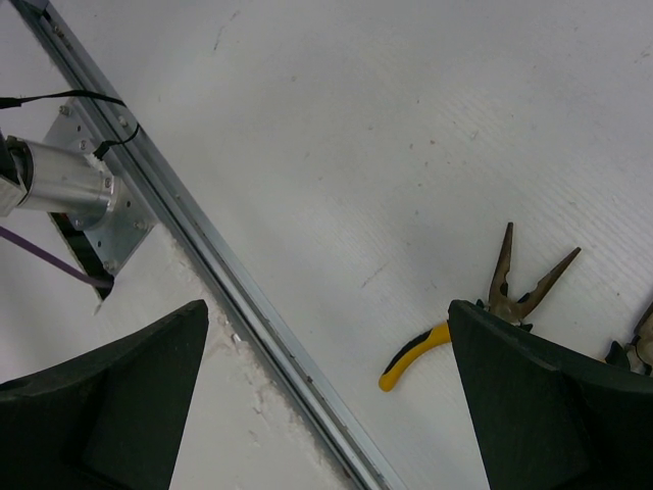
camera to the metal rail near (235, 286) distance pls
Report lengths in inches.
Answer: Approximately 14.3 inches.
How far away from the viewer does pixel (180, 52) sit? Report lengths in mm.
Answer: Around 395 millimetres.
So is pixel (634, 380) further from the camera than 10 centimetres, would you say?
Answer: no
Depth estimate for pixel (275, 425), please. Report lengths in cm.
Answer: Estimated at 33.5 centimetres.
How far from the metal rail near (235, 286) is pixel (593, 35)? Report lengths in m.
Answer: Just about 0.324 metres.
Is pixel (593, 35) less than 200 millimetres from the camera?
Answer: no
